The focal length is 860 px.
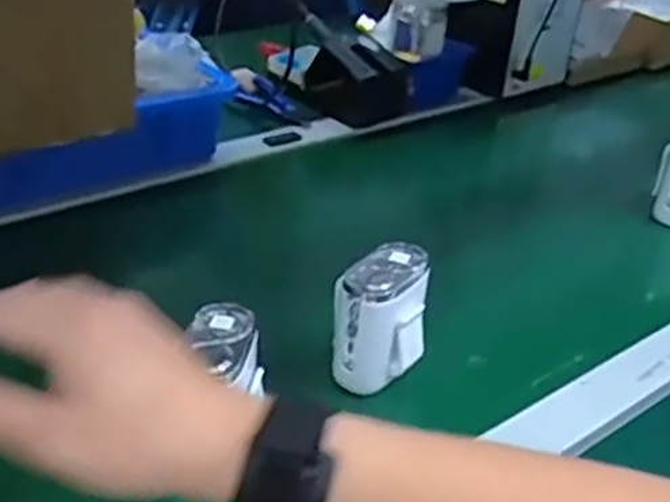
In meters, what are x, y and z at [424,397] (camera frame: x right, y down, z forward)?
(0.060, 0.098, 0.571)

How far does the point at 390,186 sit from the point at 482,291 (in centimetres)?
16.2

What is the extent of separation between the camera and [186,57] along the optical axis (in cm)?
78.4

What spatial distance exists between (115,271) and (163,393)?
53.2cm

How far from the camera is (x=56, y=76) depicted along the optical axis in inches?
25.78

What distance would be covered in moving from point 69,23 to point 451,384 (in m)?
0.38

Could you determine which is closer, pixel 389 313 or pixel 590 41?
pixel 389 313

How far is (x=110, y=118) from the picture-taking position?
685 mm

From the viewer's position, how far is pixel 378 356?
1.803ft

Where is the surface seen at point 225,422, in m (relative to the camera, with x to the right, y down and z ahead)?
(-0.041, 0.064, 0.319)

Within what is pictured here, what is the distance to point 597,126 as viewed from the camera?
45.78 inches

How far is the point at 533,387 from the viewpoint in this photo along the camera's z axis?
592 millimetres

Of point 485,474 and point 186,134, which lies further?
point 186,134

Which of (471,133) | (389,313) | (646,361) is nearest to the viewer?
(389,313)

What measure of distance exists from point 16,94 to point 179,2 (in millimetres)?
687

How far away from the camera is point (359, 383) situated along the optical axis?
21.98 inches

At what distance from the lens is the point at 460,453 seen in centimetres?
33.3

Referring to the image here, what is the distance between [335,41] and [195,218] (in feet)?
0.81

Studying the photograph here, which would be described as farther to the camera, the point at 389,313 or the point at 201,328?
the point at 389,313

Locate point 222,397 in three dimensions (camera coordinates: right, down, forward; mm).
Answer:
(-43, 57, 331)

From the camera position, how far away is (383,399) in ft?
1.85

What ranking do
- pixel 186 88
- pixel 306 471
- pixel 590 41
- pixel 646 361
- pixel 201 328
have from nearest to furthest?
pixel 306 471 < pixel 201 328 < pixel 646 361 < pixel 186 88 < pixel 590 41

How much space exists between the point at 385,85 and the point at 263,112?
143mm
